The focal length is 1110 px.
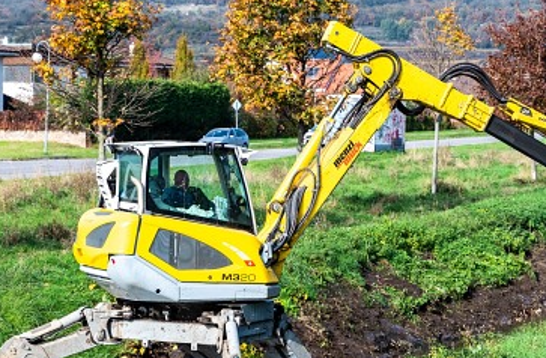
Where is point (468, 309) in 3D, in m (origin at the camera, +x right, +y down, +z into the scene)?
(3.81, 2.54, 21.49)

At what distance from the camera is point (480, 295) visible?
2221 centimetres

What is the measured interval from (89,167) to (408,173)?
425 inches

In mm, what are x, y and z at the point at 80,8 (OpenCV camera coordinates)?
(-3748, -3333, 21827)

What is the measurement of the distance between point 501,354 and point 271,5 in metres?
13.3

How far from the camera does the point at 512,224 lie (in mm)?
25628

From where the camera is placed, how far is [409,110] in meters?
15.2

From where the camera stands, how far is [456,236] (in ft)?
79.1

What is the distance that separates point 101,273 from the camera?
13.7 m

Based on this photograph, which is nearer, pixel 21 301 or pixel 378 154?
pixel 21 301

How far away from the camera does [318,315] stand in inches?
747

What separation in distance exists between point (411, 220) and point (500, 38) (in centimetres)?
1313

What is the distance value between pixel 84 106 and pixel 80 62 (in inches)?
64.1

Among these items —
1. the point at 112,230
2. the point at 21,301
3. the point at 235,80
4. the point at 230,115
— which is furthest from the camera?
the point at 230,115

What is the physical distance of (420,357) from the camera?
18246 millimetres

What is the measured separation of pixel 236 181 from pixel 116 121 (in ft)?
30.9

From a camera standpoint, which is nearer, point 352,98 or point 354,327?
point 352,98

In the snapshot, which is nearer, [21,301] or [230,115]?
[21,301]

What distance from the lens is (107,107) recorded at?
935 inches

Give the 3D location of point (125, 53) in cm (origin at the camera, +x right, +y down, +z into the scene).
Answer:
(-308, -264, 2343)

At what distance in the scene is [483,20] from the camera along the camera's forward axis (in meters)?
38.8

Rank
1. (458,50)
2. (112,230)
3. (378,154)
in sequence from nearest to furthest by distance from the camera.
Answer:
(112,230) < (458,50) < (378,154)

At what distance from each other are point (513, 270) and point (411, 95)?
9739mm
